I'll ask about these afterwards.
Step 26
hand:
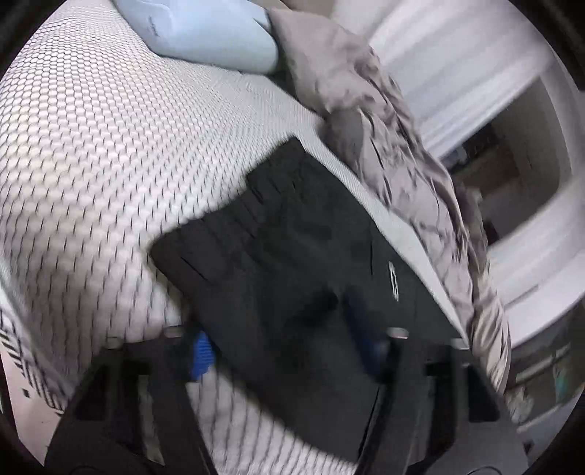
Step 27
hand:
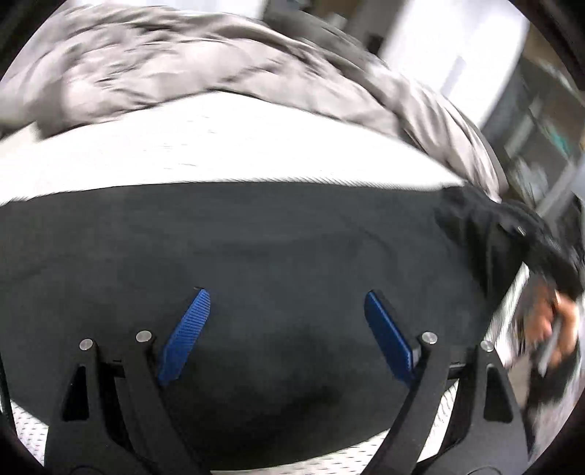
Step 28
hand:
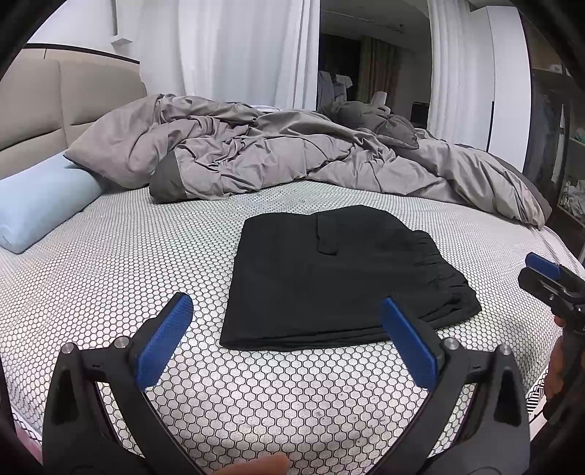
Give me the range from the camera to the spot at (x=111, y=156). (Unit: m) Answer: 0.570 m.
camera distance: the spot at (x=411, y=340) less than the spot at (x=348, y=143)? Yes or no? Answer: Yes.
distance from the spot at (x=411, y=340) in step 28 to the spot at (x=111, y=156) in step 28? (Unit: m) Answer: 0.883 m.
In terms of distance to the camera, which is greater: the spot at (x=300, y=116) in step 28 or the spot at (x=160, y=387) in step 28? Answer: The spot at (x=300, y=116) in step 28.
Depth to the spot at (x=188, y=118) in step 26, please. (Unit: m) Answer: 0.219 m.
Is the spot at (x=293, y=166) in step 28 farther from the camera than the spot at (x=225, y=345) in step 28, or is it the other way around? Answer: The spot at (x=293, y=166) in step 28.
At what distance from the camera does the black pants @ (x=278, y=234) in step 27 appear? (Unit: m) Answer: 0.231 m.
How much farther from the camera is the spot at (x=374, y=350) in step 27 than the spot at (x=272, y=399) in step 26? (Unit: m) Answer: 0.050 m.
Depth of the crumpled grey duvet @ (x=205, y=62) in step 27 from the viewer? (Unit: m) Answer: 0.453 m.
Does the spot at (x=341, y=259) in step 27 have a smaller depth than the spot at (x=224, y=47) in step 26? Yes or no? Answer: Yes.
